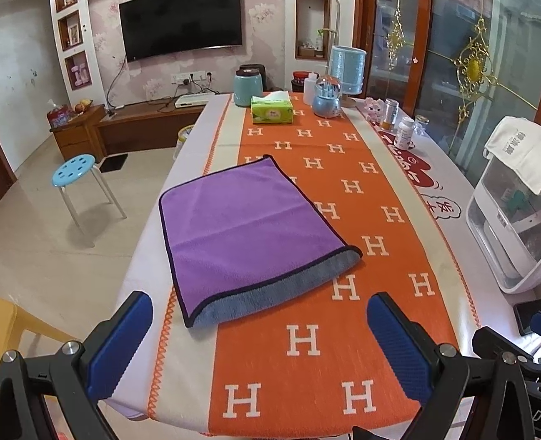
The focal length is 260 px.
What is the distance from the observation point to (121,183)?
1.808m

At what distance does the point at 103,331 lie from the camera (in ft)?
0.233

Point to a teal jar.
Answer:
[247,87]

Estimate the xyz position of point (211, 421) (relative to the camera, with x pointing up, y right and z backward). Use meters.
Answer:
(-0.248, -0.069, -0.238)

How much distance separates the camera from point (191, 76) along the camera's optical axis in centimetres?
204.7

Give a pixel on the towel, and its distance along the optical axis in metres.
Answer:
[246, 239], 0.447 metres

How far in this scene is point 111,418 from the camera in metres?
0.680

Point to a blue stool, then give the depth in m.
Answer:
(75,172), 1.120 m

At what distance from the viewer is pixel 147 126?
6.558 feet

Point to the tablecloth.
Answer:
(192, 172)

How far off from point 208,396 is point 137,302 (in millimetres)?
256

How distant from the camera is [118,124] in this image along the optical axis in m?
1.944

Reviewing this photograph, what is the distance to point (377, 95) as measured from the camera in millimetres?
1446

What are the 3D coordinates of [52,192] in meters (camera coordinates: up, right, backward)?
(0.264, -2.034, -1.747)

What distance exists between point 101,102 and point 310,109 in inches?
90.69

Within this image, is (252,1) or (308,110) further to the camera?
(252,1)

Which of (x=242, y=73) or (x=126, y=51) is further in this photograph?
(x=126, y=51)

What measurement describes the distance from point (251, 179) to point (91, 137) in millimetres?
2190

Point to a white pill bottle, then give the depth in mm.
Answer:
[404,133], 686 mm

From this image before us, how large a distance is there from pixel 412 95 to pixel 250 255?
3.459 ft

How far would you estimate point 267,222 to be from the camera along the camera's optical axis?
47.7cm

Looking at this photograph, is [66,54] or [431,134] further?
[66,54]

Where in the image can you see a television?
(181,20)
